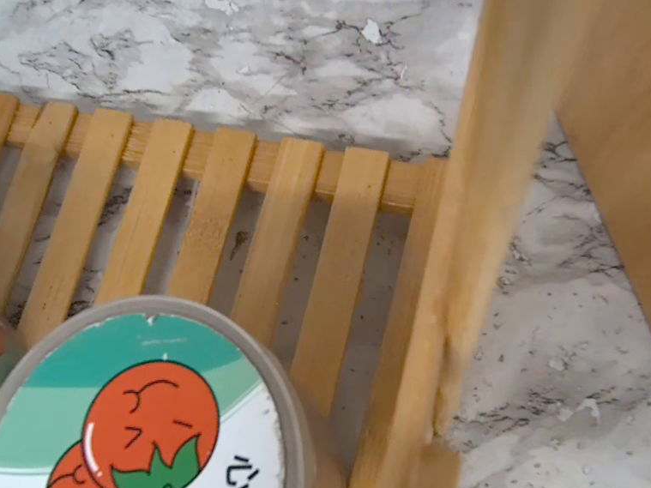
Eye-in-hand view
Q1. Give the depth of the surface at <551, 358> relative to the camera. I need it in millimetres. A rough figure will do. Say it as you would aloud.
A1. Two hundred twenty-eight millimetres.

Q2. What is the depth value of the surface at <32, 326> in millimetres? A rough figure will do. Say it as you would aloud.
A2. Two hundred forty-five millimetres.

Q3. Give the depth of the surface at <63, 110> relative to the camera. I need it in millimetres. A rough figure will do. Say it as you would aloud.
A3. Two hundred ninety-one millimetres.

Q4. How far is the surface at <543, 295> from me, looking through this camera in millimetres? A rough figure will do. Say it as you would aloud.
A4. Two hundred thirty-eight millimetres.

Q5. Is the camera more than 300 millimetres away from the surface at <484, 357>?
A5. Nope.

